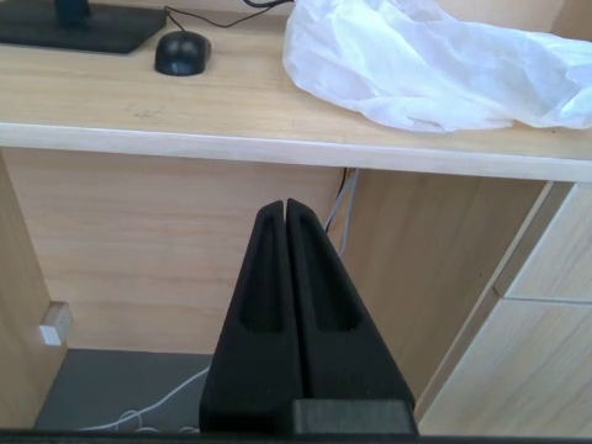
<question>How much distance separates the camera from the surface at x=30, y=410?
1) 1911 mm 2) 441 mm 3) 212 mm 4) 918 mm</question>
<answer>4) 918 mm</answer>
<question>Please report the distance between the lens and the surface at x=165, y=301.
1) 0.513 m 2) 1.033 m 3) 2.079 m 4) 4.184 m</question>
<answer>2) 1.033 m</answer>
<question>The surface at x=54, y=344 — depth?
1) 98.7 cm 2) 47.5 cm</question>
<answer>1) 98.7 cm</answer>
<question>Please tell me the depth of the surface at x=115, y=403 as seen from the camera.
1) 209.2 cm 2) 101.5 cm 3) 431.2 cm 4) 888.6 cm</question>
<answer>2) 101.5 cm</answer>
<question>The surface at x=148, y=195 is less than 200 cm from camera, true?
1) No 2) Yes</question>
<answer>2) Yes</answer>
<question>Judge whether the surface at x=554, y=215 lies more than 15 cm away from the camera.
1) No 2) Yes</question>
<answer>2) Yes</answer>
